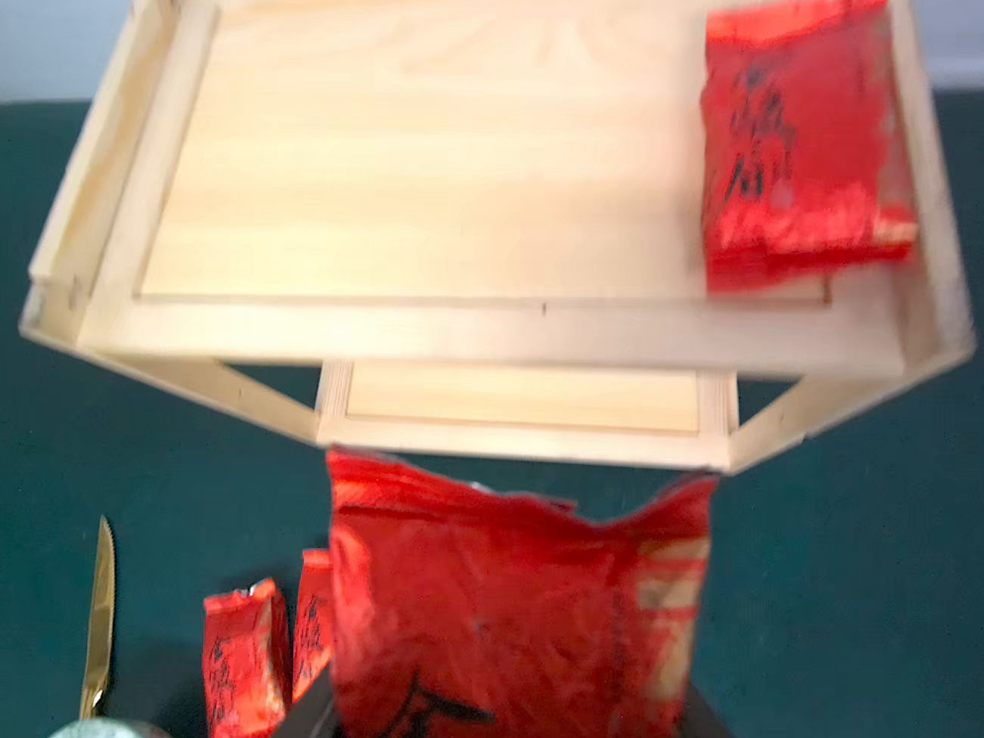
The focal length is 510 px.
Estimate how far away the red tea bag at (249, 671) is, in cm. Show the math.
Actual span ≈ 5.5 cm
Opposite edges: (204, 674), (288, 669)
Span in pixels = √((288 - 204)² + (674 - 669)²) = 84 px
Distance = focal length · actual span / span in pixels = 510 · 5.5 / 84 = 33.4 cm
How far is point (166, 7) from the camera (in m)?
0.229
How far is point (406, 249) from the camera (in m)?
0.193
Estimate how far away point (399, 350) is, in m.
0.177
